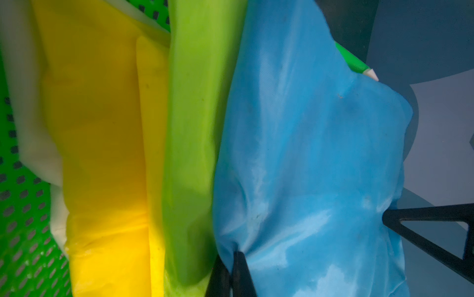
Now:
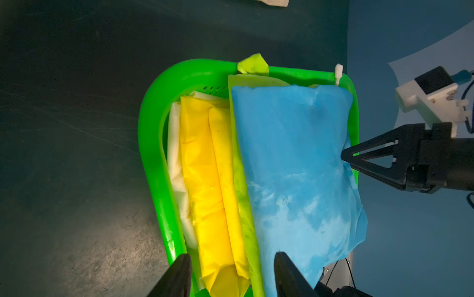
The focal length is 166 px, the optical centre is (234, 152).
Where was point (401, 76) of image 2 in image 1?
[423, 101]
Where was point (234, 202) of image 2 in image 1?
[162, 223]
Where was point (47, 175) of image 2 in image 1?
out of view
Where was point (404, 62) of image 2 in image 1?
[429, 85]
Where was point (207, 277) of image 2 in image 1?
out of view
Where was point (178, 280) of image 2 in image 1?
on the gripper
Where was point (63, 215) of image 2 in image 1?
out of view
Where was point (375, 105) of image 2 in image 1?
hidden
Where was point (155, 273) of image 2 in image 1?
out of view
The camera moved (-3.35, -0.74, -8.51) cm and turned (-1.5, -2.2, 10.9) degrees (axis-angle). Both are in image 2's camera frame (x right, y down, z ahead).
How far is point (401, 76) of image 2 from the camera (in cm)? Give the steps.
Match in image 1: (423, 101)
Lens distortion: small
Without the rotation = (423, 101) rotated by (1.5, 2.2, -10.9) degrees = (426, 56)
Shift in x = 426 − 401 = 25 px
Pixels from centre = 426 − 234 = 192 px
Depth = (focal length × move right − pixels from centre × move ahead) / shift = (166 × (-3.35) − 192 × (-8.51)) / 25 = (-556.1 − (-1633.92)) / 25 = 1077.82 / 25 = 43.1 cm
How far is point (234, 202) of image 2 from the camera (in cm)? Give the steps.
Match in image 1: (162, 223)
Lens distortion: small, but non-square pixels can throw off triangulation
Depth ≈ 19.5 cm
